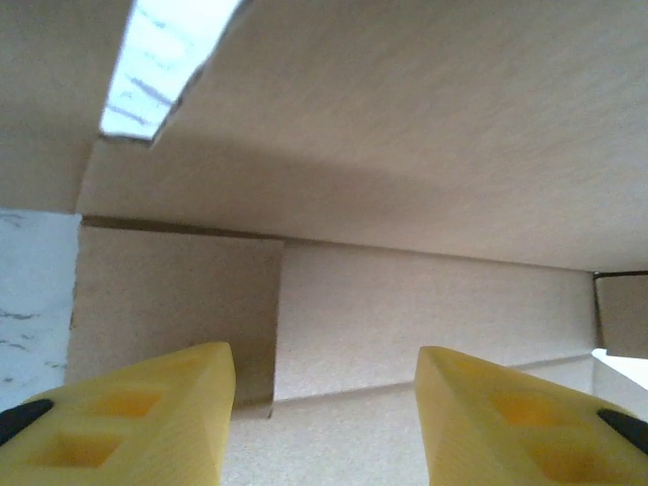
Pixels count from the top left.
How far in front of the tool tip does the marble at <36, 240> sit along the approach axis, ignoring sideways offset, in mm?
7
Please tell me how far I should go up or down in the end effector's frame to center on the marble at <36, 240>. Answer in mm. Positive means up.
29
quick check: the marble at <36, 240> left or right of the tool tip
left
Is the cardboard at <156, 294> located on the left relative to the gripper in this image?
yes
